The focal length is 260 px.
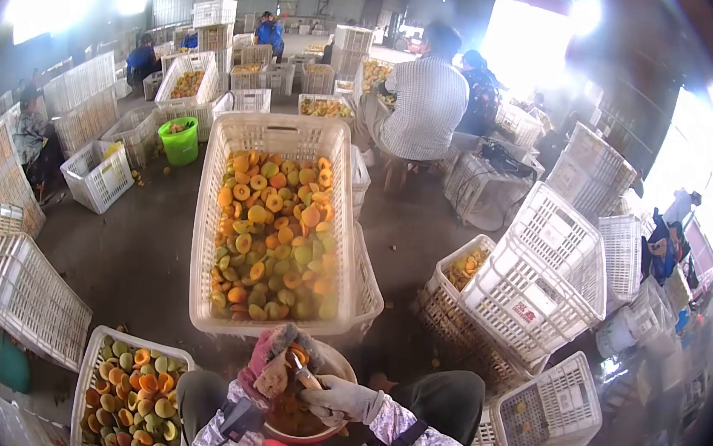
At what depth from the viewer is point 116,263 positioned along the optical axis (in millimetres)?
779

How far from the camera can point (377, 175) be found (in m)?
1.579

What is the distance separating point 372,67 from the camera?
1610 mm

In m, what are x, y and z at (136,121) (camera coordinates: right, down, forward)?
(-1.606, -0.786, 1.315)

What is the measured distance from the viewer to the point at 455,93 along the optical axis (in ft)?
3.409

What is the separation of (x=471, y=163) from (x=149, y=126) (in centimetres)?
203.1

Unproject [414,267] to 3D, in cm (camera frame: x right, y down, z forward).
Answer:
(24.8, 18.8, 109.3)

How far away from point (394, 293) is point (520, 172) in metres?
0.998

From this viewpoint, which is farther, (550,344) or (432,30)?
(432,30)

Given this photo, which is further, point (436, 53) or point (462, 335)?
point (436, 53)

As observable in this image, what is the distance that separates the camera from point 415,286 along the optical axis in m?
1.007

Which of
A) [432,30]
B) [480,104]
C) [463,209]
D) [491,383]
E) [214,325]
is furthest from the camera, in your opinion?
[480,104]

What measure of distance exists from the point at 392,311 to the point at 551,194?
76.2 cm

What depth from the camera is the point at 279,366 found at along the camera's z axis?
0.326m

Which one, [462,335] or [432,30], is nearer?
[462,335]

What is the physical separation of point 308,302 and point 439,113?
95.9 cm

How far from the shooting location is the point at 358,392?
1.083 feet

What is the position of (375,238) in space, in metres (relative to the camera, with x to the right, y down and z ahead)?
(0.091, 0.076, 1.258)

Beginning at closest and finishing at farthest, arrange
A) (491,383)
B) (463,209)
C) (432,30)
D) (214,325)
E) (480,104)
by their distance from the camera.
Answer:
(214,325), (491,383), (432,30), (463,209), (480,104)

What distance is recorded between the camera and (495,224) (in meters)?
1.397

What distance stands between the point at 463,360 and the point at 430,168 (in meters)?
1.252

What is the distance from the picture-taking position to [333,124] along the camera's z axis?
25.77 inches

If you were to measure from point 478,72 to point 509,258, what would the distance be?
71.78 inches
